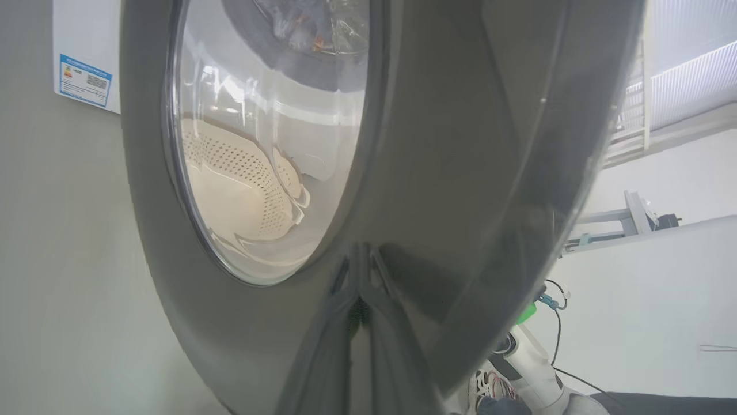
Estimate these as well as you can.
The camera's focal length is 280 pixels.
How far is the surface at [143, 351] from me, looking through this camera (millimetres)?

473

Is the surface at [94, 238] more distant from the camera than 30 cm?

Yes.

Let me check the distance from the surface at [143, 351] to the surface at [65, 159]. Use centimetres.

36.7

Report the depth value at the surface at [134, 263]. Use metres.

0.509

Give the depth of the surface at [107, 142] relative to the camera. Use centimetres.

53.3

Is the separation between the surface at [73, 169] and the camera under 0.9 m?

Yes.

